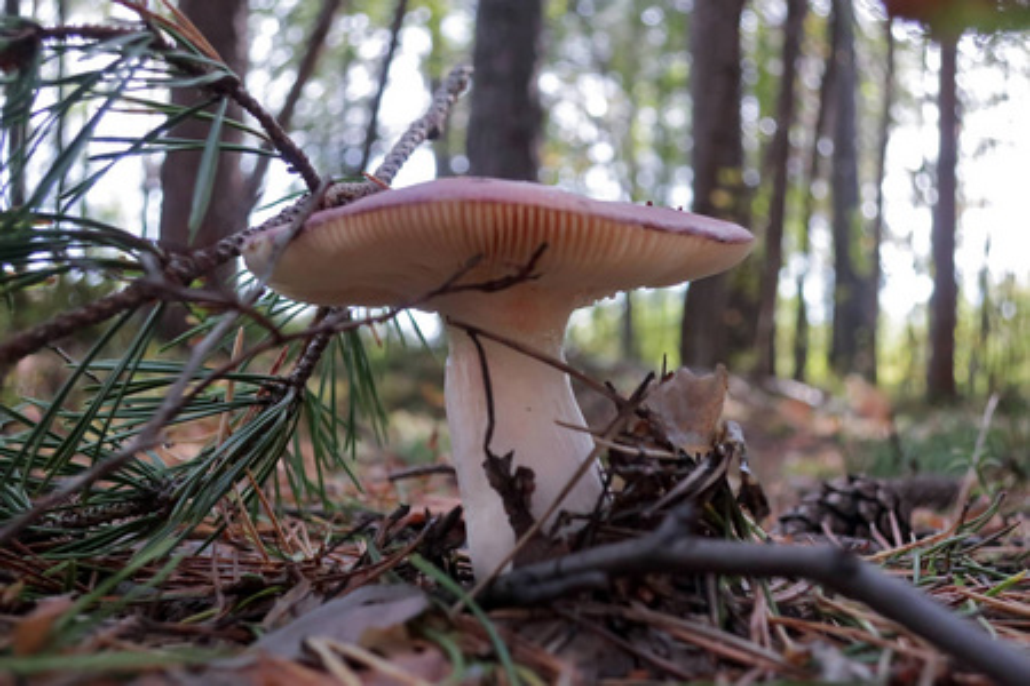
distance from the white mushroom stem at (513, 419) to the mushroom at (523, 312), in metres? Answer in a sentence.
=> The segment joining the white mushroom stem at (513, 419) and the mushroom at (523, 312) has a length of 0.023 m.
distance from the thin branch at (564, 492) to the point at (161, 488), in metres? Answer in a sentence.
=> The segment joining the thin branch at (564, 492) and the point at (161, 488) has a length of 0.097 m.
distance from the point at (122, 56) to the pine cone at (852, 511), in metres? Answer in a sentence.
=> The segment joining the point at (122, 56) and the pine cone at (852, 511) has a length of 0.220 m.
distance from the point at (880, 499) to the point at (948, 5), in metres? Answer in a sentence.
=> The segment joining the point at (880, 499) and the point at (948, 5) has a length of 0.179 m.
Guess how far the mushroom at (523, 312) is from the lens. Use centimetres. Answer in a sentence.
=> The camera is separated from the mushroom at (523, 312) by 23.7 cm.
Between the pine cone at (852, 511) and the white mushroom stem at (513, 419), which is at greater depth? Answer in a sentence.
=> As for the pine cone at (852, 511) and the white mushroom stem at (513, 419), the farther away is the pine cone.
